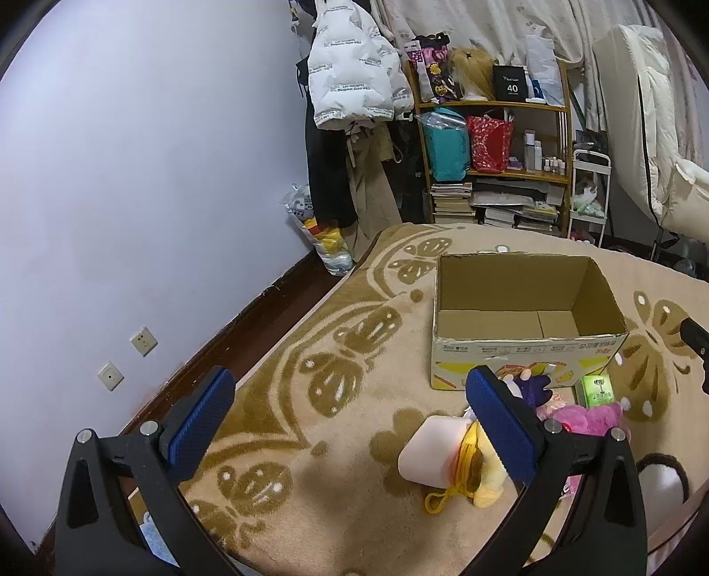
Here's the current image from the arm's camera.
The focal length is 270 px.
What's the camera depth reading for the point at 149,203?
725 mm.
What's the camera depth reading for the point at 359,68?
712 mm.
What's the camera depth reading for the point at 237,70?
818 mm.
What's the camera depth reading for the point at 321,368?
391 mm.
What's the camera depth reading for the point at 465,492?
179 mm.
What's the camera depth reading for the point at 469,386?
98 mm.
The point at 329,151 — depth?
1022 mm.
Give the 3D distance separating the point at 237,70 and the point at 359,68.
559 mm.
